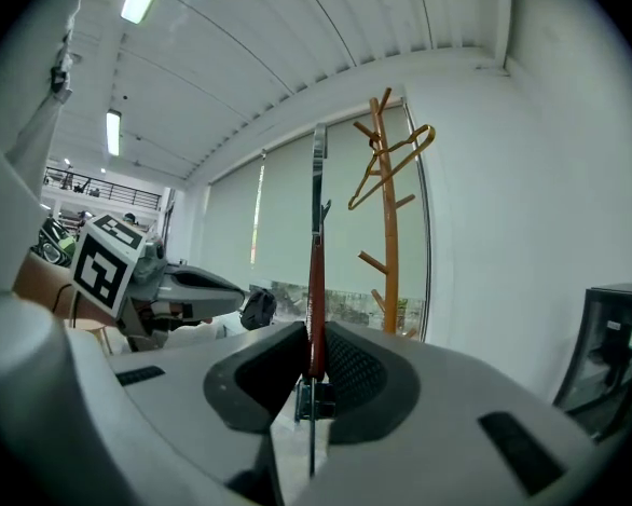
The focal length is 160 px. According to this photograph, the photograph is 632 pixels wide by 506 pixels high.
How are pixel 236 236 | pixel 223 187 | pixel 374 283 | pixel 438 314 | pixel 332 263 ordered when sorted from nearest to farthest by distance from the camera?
pixel 438 314 < pixel 374 283 < pixel 332 263 < pixel 236 236 < pixel 223 187

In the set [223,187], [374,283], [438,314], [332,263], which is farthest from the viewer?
[223,187]

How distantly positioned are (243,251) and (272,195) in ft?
2.670

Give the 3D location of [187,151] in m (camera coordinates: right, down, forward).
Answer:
(-2.377, -1.841, 2.187)

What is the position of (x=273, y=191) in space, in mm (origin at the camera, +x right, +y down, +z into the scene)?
(-491, -707, 1759)

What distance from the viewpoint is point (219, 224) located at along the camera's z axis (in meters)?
2.423

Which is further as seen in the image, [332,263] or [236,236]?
[236,236]

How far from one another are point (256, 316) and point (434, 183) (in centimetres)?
184.2

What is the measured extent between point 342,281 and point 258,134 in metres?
1.995

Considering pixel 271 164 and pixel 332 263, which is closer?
pixel 332 263

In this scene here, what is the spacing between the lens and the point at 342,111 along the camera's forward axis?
1269 mm

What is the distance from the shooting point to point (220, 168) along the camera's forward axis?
2.376 m

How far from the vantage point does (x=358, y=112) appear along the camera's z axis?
1.225 m

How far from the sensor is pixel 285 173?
1679mm

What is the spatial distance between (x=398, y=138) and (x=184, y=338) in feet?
8.621

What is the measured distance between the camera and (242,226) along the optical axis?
6.704 ft

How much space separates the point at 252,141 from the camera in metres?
1.803

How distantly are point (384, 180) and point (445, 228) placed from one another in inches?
25.66

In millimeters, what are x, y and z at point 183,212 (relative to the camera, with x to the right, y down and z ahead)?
(-3096, -928, 3102)

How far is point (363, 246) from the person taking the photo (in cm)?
119.2

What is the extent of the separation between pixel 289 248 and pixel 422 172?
130.8cm

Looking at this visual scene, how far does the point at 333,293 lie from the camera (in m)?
1.402

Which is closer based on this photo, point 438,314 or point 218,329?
point 438,314
